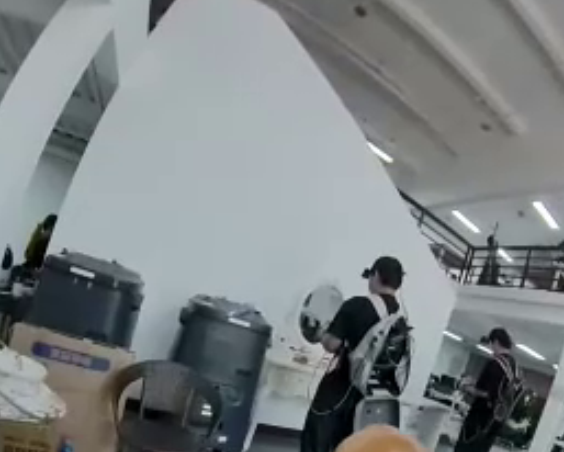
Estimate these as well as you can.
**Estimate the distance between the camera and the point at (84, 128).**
Approximately 4.09 m.

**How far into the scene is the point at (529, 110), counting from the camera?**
Approximately 5.32 m.

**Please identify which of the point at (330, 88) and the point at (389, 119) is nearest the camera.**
The point at (330, 88).

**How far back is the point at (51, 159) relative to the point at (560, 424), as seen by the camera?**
Approximately 1.74 m.

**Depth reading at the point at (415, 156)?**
Approximately 7.89 m.

